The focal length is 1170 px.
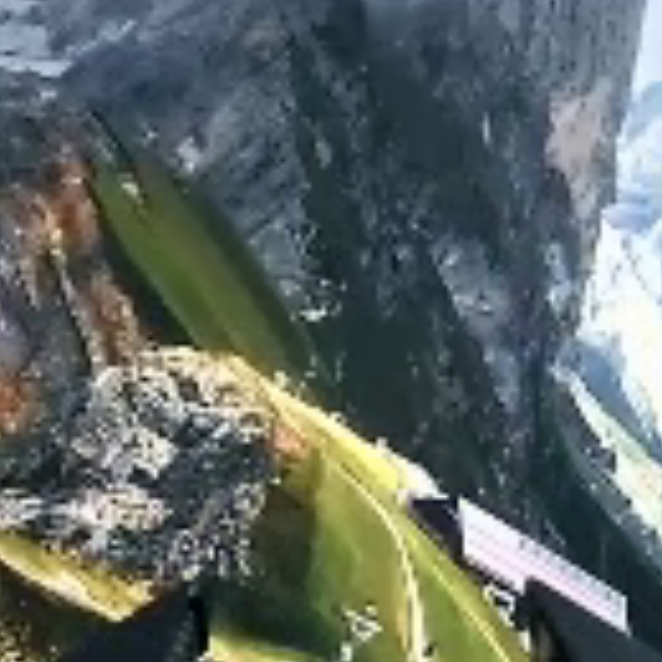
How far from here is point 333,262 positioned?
0.64 m

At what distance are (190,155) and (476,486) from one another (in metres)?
0.24

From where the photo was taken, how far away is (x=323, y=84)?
67.5 centimetres

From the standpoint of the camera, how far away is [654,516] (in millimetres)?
599

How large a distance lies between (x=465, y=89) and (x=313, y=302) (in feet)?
0.53

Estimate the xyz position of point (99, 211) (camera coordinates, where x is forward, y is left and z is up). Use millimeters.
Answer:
(634, 123, 63)

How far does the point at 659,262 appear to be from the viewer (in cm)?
66.2

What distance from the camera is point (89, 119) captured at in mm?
652

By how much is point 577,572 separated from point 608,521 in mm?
33

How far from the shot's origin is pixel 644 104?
70.0cm

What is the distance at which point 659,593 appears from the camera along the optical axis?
581 millimetres

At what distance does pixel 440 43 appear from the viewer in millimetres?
695

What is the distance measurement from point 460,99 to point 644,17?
0.13 metres

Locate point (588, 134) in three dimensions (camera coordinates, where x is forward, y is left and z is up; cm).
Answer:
(68.8, -14.8, 11.2)

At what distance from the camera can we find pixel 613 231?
2.187 ft

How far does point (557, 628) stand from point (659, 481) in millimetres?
491

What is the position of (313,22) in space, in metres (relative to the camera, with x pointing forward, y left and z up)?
(0.688, 0.010, 0.173)

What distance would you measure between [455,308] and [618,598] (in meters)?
0.18
